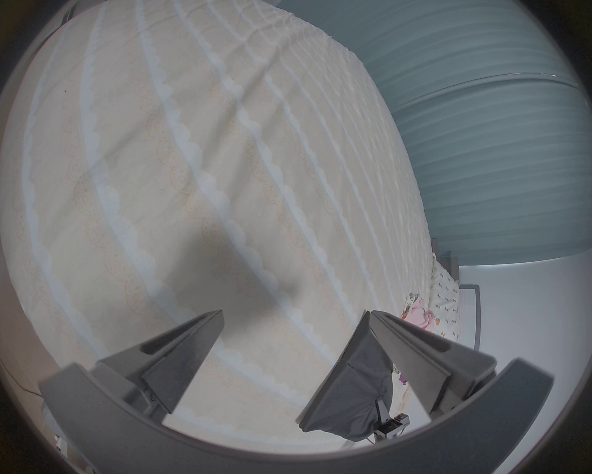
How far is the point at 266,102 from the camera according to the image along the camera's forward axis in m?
0.166

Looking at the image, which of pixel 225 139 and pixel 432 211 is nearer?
pixel 225 139

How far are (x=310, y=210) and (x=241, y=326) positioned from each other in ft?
0.496

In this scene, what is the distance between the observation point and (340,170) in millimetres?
256

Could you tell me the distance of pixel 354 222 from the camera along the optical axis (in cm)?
26.8

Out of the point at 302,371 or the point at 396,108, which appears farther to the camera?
the point at 396,108

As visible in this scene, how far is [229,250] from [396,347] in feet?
0.445

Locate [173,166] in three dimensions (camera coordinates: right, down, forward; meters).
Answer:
(-0.099, -0.057, 0.104)

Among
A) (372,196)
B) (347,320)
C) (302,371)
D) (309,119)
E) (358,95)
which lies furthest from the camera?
(358,95)

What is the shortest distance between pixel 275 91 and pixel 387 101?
1.374 metres

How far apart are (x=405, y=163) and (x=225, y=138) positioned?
926 millimetres

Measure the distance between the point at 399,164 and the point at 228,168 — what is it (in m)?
0.733

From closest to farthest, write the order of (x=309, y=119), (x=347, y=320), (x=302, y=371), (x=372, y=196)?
(x=302, y=371), (x=309, y=119), (x=347, y=320), (x=372, y=196)

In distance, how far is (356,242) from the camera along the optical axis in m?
0.267

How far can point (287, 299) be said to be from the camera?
6.62 inches

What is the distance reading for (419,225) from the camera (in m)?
0.759

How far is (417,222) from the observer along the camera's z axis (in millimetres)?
714

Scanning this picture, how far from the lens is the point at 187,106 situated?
107mm

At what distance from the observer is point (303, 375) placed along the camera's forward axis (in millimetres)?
172

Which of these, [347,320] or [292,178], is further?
[347,320]

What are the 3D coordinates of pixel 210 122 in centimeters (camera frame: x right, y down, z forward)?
(-8.2, -11.1, 12.3)

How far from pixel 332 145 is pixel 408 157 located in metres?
0.964

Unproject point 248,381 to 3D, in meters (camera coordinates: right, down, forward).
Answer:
(-0.048, 0.147, 0.125)
